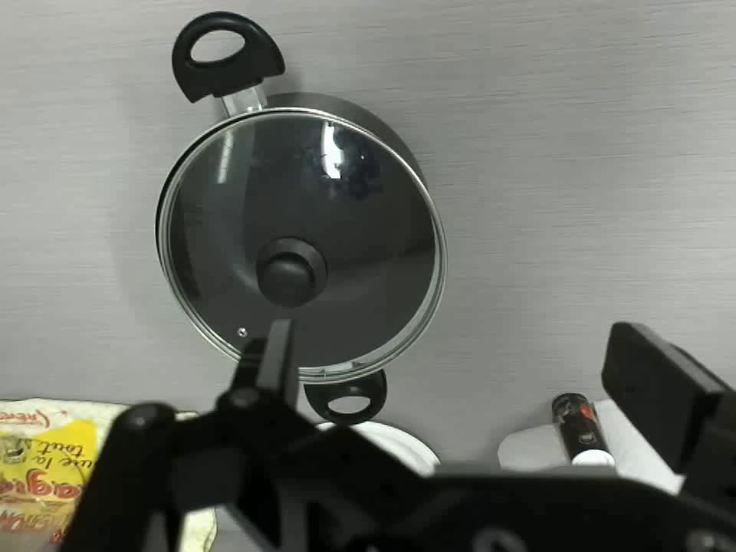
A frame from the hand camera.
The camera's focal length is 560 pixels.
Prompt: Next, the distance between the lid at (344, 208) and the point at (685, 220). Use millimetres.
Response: around 340 mm

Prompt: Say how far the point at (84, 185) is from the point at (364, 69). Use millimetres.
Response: around 305 mm

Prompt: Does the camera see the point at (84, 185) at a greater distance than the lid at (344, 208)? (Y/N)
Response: Y

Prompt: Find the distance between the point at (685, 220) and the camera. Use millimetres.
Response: around 554 mm

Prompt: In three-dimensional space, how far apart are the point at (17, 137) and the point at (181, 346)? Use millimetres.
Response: around 277 mm

